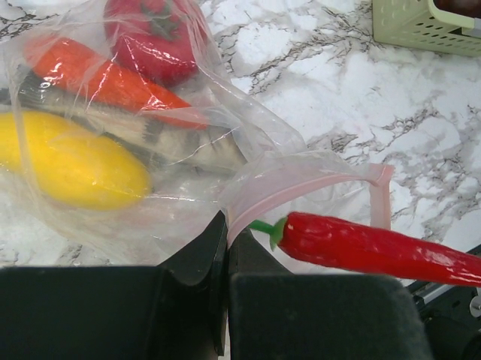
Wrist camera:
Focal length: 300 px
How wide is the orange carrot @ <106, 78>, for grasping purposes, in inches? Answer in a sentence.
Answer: From the image, the width of the orange carrot @ <106, 78> is estimated at 1.4 inches.
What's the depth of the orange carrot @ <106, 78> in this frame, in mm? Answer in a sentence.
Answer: In camera coordinates, the orange carrot @ <106, 78> has a depth of 242 millimetres.
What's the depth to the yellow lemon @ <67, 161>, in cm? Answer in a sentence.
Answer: The z-distance from the camera to the yellow lemon @ <67, 161> is 22.9 centimetres.
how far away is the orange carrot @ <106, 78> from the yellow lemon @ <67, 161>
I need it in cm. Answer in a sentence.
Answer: The yellow lemon @ <67, 161> and the orange carrot @ <106, 78> sit about 7.6 centimetres from each other.
